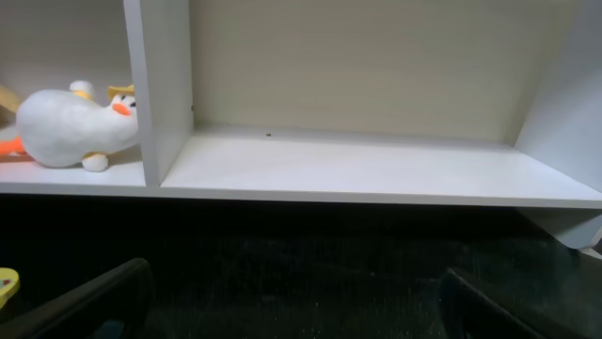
side offset the goose plush at pixel (x=71, y=131) (centimetres; count right as positive) = -22
the goose plush at pixel (x=71, y=131) depth value (centimetres) = 29
